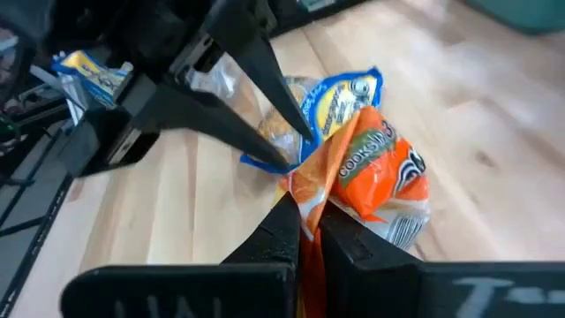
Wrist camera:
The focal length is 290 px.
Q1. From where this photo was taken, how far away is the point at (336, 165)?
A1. Approximately 3.5 inches.

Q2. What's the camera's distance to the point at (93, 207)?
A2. Approximately 13.3 inches.

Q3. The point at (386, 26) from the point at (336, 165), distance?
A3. Approximately 15.9 inches.

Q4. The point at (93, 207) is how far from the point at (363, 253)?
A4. Approximately 14.5 inches.

